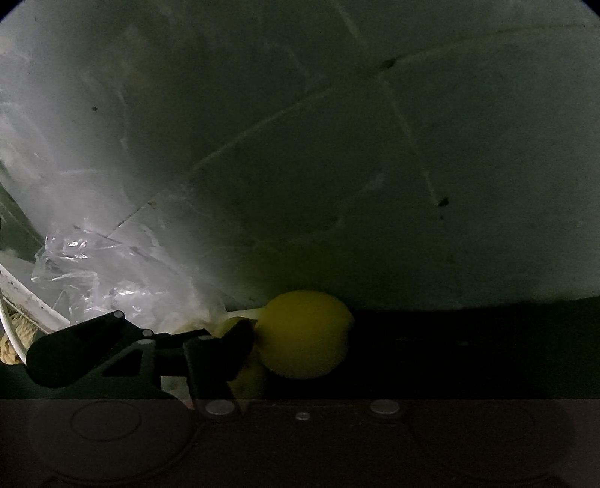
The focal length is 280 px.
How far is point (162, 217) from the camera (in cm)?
15.2
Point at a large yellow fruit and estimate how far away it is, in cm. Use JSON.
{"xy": [300, 329], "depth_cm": 14.1}
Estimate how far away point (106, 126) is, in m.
0.101
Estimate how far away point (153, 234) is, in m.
0.172
